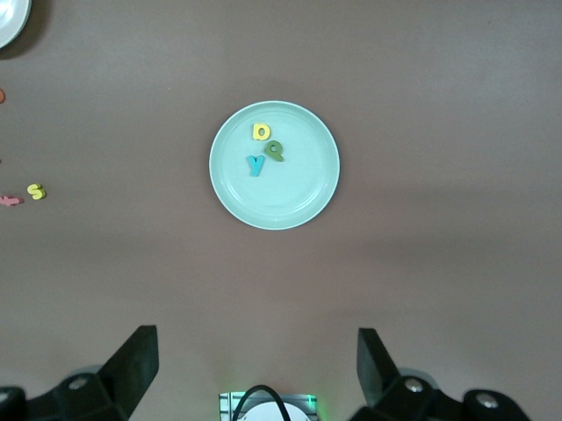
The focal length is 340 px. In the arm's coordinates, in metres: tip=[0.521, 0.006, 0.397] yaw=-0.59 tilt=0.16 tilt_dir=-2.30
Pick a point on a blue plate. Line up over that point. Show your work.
Blue plate: pixel (272, 184)
Spot straight below the gripper: (278, 182)
Offset right in the picture ≈ -0.010 m
Offset up in the picture ≈ -0.003 m
Picture right, in the arm's axes = (cos(yaw), sin(yaw)) = (cos(-0.59), sin(-0.59)) = (0.831, -0.556)
Picture up, in the arm's axes = (-sin(yaw), cos(yaw)) = (0.556, 0.831)
Move = offset right · picture right + offset up · picture up = -0.010 · (0.831, -0.556) + (-0.003) · (0.556, 0.831) = (-0.010, 0.003) m
Target = tip + move = (0.521, 0.006) + (-0.010, 0.003) = (0.511, 0.009) m
Distance to move = √((-0.010)² + 0.003²) = 0.010 m
Lined up before moving (within 0.02 m)? 0.010 < 0.02, so yes
